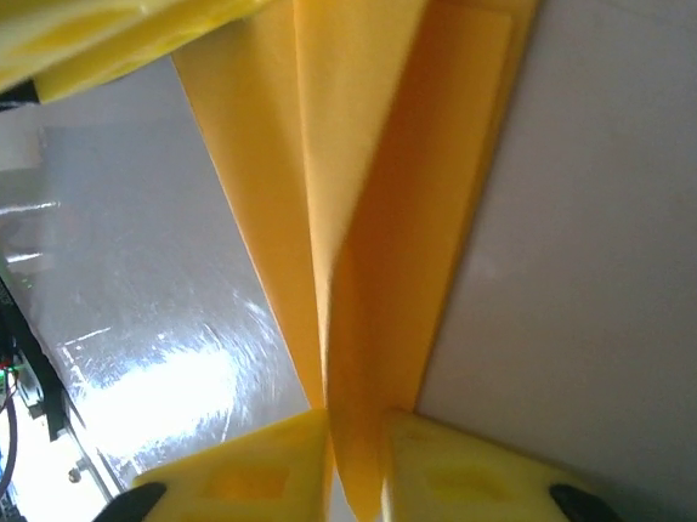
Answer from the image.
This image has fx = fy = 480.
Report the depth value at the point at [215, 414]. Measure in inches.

5.9 inches.

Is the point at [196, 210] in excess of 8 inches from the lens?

No.

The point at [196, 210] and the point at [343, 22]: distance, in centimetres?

7.3 centimetres.

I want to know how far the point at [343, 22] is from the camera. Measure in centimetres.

6.8 centimetres.

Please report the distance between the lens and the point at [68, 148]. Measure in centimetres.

18.1 centimetres.

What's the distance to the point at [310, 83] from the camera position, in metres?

0.076 metres.

